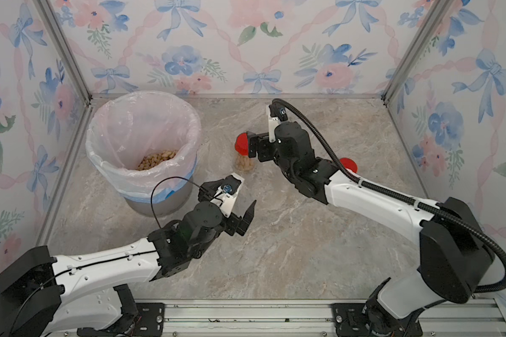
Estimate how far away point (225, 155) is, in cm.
106.6
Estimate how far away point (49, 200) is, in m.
1.01
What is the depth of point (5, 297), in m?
0.45
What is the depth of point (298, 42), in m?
1.09
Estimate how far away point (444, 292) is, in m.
0.47
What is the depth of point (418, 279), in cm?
51.9
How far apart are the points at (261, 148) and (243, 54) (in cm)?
47.9
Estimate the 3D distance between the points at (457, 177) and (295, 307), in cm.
59.8
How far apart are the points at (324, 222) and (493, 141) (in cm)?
46.8
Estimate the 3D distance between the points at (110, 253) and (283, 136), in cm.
38.7
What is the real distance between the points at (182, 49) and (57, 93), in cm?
45.0
